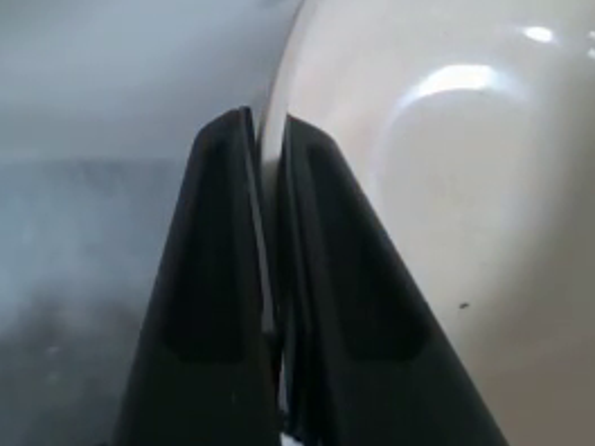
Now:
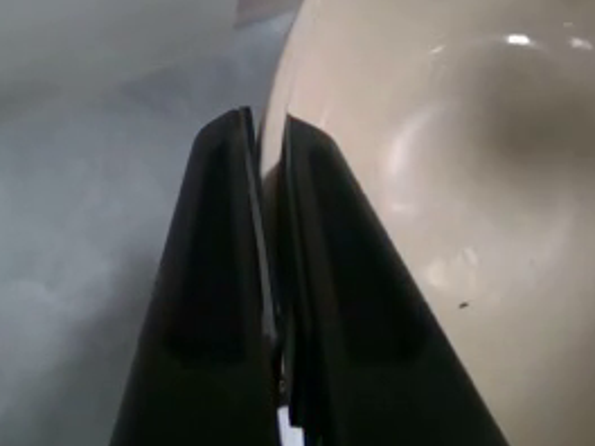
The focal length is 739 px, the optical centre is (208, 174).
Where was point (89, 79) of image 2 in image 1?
[69, 150]
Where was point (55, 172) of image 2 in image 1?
out of view
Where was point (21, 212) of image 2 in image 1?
out of view
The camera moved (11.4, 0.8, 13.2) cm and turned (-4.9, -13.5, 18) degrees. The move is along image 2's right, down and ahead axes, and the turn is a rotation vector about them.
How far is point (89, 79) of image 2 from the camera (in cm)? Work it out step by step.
Same point in image 1: (69, 150)
Lens distortion: small
With the camera's turn undone = (69, 150) rotated by (4.9, 13.5, -18) degrees = (231, 105)
Disparity in x = 231 - 89 = 142 px
Pixels from centre = 231 - 208 = 23 px
Depth = (focal length × move right - pixels from centre × move ahead) / disparity = (739 × 11.4 - 23 × 13.2) / 142 = (8424.6 - 303.6) / 142 = 8121 / 142 = 57.2 cm
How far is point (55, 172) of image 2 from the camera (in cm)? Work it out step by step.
Same point in image 1: out of view, so can't triangulate
Depth ≈ 68.0 cm
